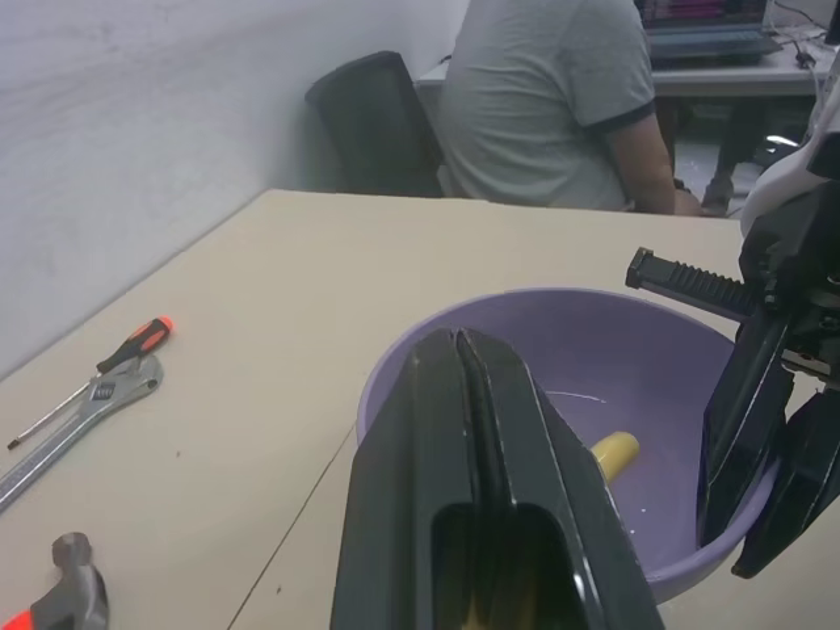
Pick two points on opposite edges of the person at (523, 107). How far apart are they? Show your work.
True size ≈ 36.1 cm
Edges: (440, 107), (655, 107)
Apparent size = 655 - 440 = 215 px
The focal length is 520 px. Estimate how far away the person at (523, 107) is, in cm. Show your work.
Depth = focal length * true size / apparent size = 520 * 36.1 / 215 = 87.3 cm
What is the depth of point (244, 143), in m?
0.748
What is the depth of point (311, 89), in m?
0.845
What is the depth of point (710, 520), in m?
0.135
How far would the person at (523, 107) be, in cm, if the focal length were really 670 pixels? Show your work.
Depth = focal length * true size / apparent size = 670 * 36.1 / 215 = 112.5 cm
